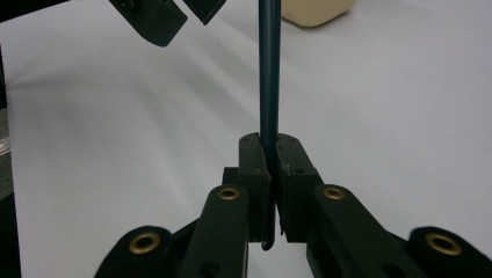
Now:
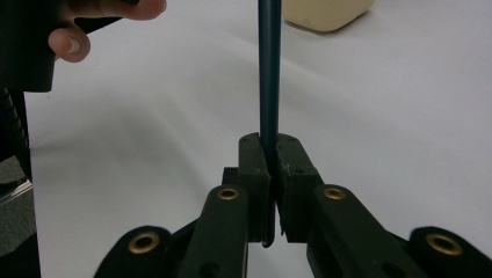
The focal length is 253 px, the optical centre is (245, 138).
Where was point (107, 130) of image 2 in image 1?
[88, 103]
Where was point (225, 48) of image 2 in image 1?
[211, 32]
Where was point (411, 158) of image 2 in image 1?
[363, 150]
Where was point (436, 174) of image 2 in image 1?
[381, 165]
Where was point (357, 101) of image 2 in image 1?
[326, 95]
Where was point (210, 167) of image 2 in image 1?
[185, 145]
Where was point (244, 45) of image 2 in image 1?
[229, 32]
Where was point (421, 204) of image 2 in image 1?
[364, 190]
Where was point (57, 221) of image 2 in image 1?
[35, 185]
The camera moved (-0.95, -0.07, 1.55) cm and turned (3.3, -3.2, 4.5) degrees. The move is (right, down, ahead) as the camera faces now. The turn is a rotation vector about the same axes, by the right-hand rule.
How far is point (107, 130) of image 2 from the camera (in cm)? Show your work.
Match in image 1: (88, 103)
Lens distortion: small
Corrected for the turn = (88, 103) rotated by (-3.3, 3.2, -4.5) degrees = (106, 130)
Parallax in x = 106 - 107 = -1 px, too small to triangulate
Depth by eye ≈ 22.9 cm
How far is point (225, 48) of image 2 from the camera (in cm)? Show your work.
Match in image 1: (211, 32)
Lens distortion: small
Corrected for the turn = (211, 32) rotated by (-3.3, 3.2, -4.5) degrees = (218, 52)
Parallax in x = 218 - 225 = -7 px, too small to triangulate
Depth by eye ≈ 28.6 cm
